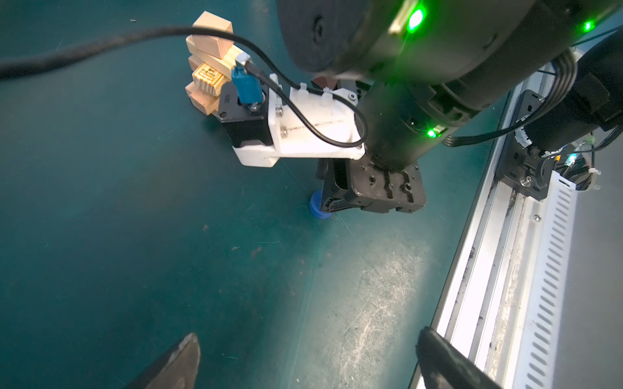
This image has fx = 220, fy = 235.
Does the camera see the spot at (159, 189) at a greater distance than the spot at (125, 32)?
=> No
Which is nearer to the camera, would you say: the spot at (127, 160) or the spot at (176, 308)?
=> The spot at (176, 308)
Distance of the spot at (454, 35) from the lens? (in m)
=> Roughly 0.068m
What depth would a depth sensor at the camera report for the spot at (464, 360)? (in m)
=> Roughly 0.071m
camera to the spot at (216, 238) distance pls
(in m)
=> Roughly 0.237m
